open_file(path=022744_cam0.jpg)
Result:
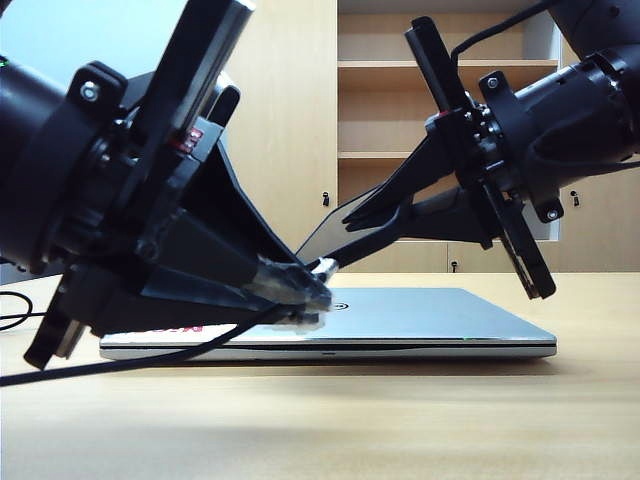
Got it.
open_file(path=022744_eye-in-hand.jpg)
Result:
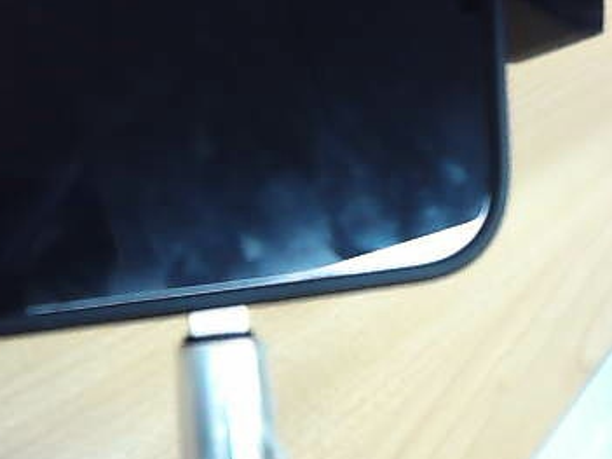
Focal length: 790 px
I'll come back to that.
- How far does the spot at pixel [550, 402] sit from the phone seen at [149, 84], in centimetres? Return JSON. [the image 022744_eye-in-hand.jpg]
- {"result_cm": 27.0}
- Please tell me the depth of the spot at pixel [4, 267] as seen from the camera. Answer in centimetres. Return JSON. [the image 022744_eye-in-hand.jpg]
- {"result_cm": 7.6}
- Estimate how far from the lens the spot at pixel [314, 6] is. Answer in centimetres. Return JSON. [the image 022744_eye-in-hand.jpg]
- {"result_cm": 8.7}
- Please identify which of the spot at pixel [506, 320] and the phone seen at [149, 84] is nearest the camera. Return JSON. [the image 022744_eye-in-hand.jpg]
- {"result": "phone seen at [149, 84]"}
